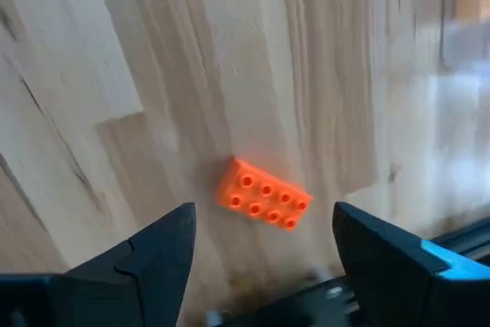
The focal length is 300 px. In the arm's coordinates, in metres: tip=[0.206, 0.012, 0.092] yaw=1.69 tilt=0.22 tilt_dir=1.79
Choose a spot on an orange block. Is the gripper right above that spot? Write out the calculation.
Orange block: at (263, 196)
Going straight down, the gripper lands at: (222, 140)
Error right in the picture: about 0.026 m
Error up in the picture: about -0.037 m
Picture right, in the arm's axes = (cos(yaw), sin(yaw)) = (cos(1.69), sin(1.69)) = (-0.119, 0.993)
Picture up, in the arm's axes = (-sin(yaw), cos(yaw)) = (-0.993, -0.119)
Move = error right * picture right + error up * picture up = 0.026 * (-0.119, 0.993) + (-0.037) * (-0.993, -0.119) = (0.034, 0.030) m
Target = tip + move = (0.206, 0.012) + (0.034, 0.030) = (0.240, 0.042) m
Length of the move = sqrt(0.034^2 + 0.030^2) = 0.045 m
Lined up (within 0.02 m)? 0.045 >= 0.02, so no
